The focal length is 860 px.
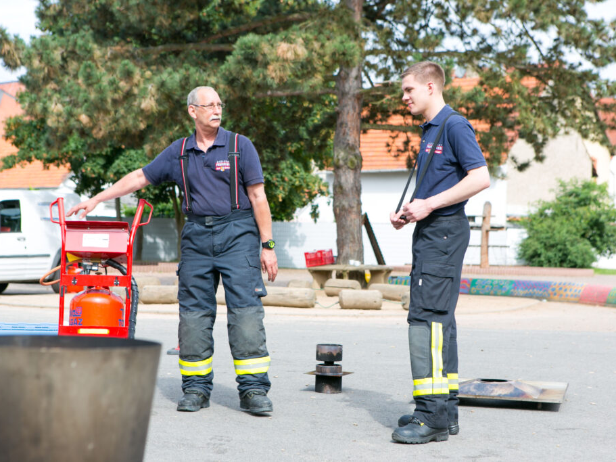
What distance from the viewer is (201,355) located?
542 centimetres

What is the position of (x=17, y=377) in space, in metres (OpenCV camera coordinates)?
(-0.70, 0.35, 2.06)

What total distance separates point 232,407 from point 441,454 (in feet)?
5.43

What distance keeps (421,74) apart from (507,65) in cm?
1205

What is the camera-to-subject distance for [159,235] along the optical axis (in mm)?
33813

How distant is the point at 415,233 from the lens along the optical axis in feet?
15.7

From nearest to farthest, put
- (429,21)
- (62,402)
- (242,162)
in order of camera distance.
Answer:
(62,402) < (242,162) < (429,21)

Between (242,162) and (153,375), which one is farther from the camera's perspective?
(242,162)

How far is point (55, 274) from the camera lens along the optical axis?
16.1 m

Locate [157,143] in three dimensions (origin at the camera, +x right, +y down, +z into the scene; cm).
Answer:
(-281, -163, 1603)

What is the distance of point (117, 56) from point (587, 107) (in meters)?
9.05

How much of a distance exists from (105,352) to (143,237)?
32.2 metres

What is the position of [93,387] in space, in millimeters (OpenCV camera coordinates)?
(-526, 383, 2108)

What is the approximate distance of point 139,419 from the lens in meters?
2.26

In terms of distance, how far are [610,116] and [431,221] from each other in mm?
13818

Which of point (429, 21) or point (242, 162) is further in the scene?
point (429, 21)

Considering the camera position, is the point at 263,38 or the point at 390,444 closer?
the point at 390,444

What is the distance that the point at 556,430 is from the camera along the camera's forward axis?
5002mm

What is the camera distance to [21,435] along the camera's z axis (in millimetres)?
2073

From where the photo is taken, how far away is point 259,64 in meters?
14.1

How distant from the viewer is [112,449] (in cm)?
217

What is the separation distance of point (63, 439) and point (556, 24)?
14345 mm

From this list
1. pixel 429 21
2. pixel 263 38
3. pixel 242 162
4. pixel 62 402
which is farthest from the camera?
pixel 429 21
